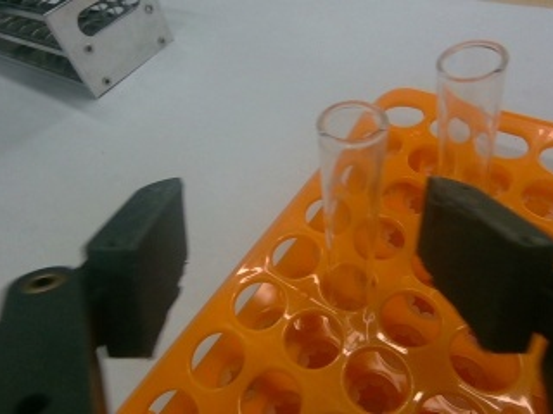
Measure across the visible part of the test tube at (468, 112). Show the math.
Actual size ≈ 1.4 cm
Edges: (437, 108), (497, 117)
Apparent size = sqrt((497 - 437)^2 + (117 - 108)^2) = 61 px
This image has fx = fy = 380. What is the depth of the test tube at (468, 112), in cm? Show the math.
Distance from the camera = focal length * actual size / apparent size = 380 * 1.4 / 61 = 8.7 cm
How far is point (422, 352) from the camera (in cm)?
11.2
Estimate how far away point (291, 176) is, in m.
0.232
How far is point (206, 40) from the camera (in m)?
0.358
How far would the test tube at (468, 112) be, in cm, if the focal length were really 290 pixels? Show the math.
Distance from the camera = focal length * actual size / apparent size = 290 * 1.4 / 61 = 6.7 cm
